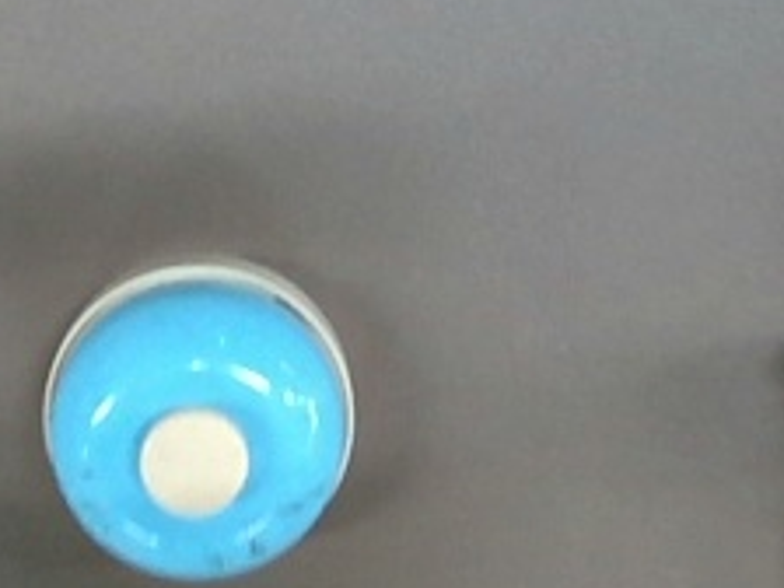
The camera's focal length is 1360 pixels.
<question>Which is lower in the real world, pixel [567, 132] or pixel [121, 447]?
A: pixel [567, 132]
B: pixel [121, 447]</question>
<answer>A</answer>
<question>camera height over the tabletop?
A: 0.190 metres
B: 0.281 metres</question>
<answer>B</answer>
